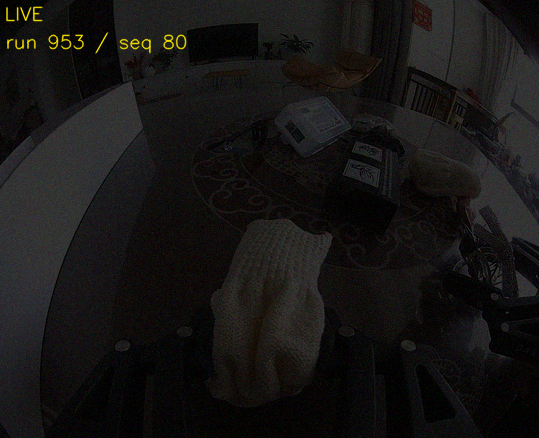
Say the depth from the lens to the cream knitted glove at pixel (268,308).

8.2 cm

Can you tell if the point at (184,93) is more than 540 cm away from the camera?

Nope

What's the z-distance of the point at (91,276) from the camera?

12.6 cm

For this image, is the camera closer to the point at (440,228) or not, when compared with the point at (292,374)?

Nope

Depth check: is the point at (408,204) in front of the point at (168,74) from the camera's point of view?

Yep

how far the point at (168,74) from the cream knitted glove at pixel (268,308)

301.5 cm

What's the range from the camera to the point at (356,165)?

17.2 cm

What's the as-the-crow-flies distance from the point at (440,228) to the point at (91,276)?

33.1 cm

